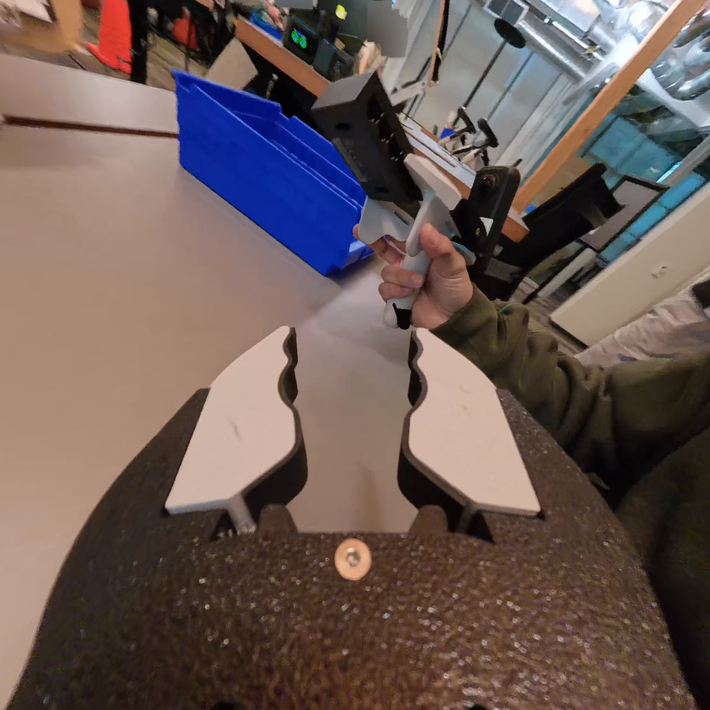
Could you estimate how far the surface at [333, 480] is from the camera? I'd estimate 0.223 m.
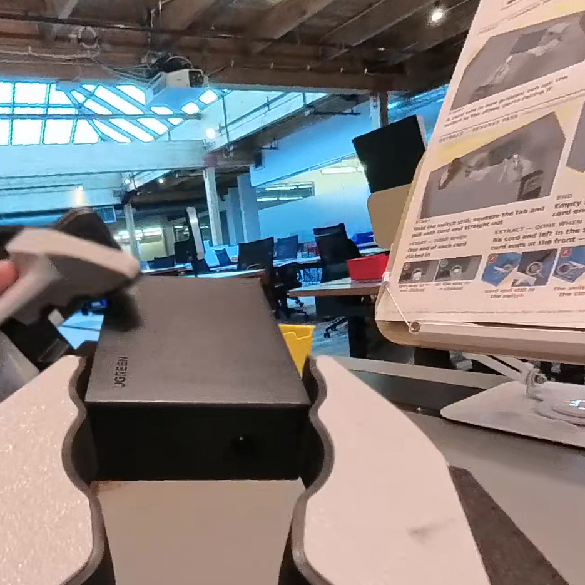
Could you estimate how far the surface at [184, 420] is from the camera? I'd estimate 0.108 m.
